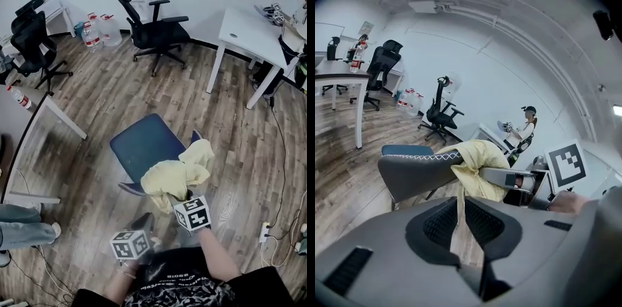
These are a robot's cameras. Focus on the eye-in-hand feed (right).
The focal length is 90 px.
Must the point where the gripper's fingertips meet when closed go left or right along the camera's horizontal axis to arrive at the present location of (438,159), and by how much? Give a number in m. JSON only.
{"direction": "left", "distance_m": 0.049}

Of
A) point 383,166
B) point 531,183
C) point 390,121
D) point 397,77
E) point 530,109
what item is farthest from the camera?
point 397,77

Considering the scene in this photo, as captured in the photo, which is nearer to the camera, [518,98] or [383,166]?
[383,166]

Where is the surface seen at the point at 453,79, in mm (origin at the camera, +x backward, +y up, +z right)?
(-1542, 1548, -275)

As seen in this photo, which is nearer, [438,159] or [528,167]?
[438,159]

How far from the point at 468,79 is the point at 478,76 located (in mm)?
228

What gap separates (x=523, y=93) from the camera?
1.649m

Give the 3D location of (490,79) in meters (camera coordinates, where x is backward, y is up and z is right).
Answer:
(-1.624, 1.593, 0.501)

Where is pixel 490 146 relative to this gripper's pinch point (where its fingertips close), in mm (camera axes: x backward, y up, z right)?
(-60, 67, 44)

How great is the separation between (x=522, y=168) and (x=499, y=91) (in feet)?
6.646

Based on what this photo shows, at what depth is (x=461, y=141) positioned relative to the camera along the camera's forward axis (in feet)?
7.365

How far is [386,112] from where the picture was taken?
1247 mm

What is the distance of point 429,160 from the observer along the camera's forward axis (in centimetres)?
14.6

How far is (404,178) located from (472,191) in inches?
6.53

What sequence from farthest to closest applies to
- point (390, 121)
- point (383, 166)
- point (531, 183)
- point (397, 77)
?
1. point (397, 77)
2. point (390, 121)
3. point (383, 166)
4. point (531, 183)

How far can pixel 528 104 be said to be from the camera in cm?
172.4

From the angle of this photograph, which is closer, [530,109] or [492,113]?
[530,109]

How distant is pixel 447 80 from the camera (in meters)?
1.134

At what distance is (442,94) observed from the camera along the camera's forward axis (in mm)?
1625

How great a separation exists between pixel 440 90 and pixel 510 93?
1.483 m

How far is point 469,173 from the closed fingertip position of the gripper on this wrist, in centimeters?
5.1

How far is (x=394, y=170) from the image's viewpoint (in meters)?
0.172

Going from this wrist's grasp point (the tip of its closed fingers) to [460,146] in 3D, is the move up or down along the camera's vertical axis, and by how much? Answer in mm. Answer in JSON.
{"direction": "up", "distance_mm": 66}

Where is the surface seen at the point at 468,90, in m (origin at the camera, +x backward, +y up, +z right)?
(-1.761, 1.394, 0.028)

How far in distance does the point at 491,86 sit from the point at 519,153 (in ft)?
4.929

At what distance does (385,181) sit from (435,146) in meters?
1.363

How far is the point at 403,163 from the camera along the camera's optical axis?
155mm
